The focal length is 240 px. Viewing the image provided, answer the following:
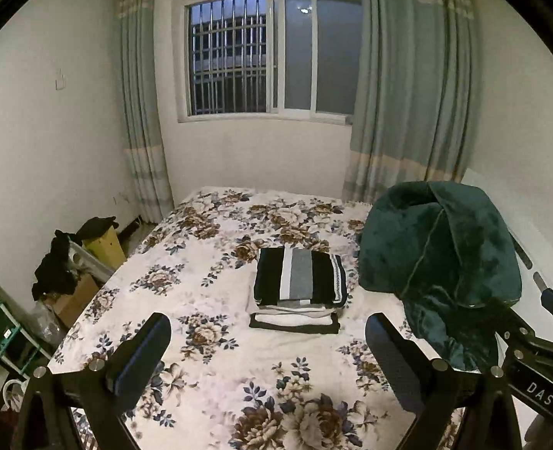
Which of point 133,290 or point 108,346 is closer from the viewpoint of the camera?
point 108,346

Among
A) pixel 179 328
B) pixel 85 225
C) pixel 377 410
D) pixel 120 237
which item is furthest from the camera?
pixel 120 237

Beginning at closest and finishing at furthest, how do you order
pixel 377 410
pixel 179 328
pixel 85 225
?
pixel 377 410
pixel 179 328
pixel 85 225

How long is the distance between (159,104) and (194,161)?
0.583 m

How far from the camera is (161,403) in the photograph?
0.466 metres

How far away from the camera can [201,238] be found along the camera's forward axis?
1133mm

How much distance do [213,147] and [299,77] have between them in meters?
0.817

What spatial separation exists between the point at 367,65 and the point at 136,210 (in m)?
2.209

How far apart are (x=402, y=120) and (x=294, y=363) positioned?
1456 mm

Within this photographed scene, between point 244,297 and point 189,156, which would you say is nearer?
point 244,297

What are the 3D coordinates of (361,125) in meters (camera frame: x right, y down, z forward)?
(0.531, -0.626, 1.324)

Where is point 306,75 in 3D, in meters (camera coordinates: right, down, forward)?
(0.214, -1.034, 1.391)

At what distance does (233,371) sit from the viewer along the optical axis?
592 millimetres

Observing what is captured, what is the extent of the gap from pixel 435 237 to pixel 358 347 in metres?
0.543

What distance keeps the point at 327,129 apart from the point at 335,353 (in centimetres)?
133.0

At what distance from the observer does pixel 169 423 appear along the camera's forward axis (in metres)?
0.420

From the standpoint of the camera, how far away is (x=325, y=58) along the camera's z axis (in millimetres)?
1285

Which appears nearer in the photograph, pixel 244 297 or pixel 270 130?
pixel 244 297

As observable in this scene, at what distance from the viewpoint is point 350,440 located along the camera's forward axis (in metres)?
0.409

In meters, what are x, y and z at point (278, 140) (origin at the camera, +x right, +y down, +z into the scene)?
(0.015, -0.588, 1.578)

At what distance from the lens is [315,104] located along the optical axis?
147.2cm

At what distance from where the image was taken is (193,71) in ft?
5.018

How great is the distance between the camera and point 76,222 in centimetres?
130.7
